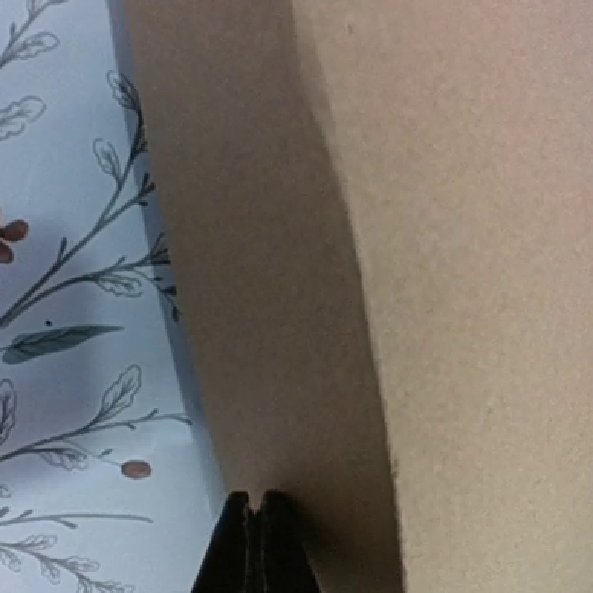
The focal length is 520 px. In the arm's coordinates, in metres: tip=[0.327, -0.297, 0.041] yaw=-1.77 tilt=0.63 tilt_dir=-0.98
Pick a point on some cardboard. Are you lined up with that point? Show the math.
Cardboard: at (408, 97)
Going straight down, the gripper lands at: (182, 444)
Offset right in the picture ≈ 0.012 m
Offset up in the picture ≈ 0.075 m
Picture right, in the arm's axes = (cos(yaw), sin(yaw)) = (cos(-1.77), sin(-1.77)) = (-0.198, -0.980)
Picture up, in the arm's axes = (-sin(yaw), cos(yaw)) = (0.980, -0.198)
Move = offset right × picture right + offset up × picture up = 0.012 × (-0.198, -0.980) + 0.075 × (0.980, -0.198) = (0.071, -0.027) m
New position = tip + move = (0.327, -0.297) + (0.071, -0.027) = (0.398, -0.324) m
Distance to move = √(0.071² + (-0.027)²) = 0.076 m
Lined up (within 0.02 m)? 0.076 ≥ 0.02, so no
